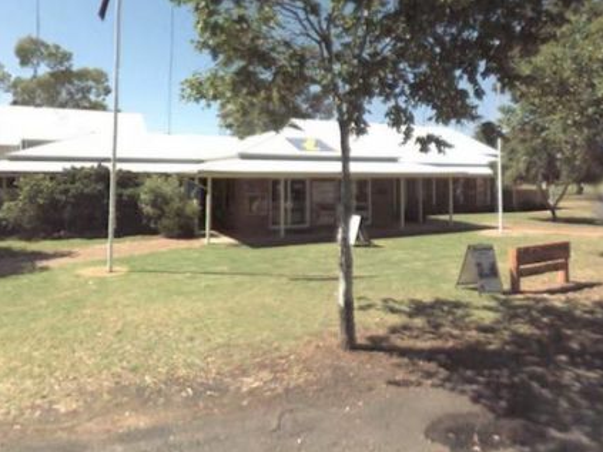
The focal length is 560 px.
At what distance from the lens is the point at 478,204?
111 ft

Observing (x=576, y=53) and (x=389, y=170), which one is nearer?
(x=576, y=53)

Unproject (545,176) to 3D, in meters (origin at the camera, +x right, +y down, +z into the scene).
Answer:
(11.64, -2.39, 26.74)

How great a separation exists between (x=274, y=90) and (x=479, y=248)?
5.46m

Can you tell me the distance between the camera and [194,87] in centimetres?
651

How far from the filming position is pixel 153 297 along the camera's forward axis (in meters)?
9.70

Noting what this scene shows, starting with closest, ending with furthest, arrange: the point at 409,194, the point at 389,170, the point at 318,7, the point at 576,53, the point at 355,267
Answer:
the point at 318,7
the point at 576,53
the point at 355,267
the point at 389,170
the point at 409,194

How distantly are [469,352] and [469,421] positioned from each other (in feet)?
6.24

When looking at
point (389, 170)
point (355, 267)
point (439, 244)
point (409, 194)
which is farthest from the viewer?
point (409, 194)

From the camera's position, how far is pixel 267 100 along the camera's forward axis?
672 centimetres

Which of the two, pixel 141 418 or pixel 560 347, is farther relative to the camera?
pixel 560 347

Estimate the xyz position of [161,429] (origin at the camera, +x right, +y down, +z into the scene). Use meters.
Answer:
(-1.20, 1.75, 4.79)

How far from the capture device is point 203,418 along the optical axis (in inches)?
197

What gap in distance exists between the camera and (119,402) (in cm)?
534

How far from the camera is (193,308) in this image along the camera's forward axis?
8.85 m

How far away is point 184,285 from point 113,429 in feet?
19.6

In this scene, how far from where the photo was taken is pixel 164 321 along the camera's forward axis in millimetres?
8098

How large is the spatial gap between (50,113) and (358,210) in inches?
849

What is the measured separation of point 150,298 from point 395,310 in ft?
13.7

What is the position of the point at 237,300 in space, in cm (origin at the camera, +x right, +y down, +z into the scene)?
(-109, 126, 945)

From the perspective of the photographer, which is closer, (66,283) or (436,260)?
(66,283)

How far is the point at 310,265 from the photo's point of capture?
1318 centimetres

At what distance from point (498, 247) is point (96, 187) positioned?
14108mm
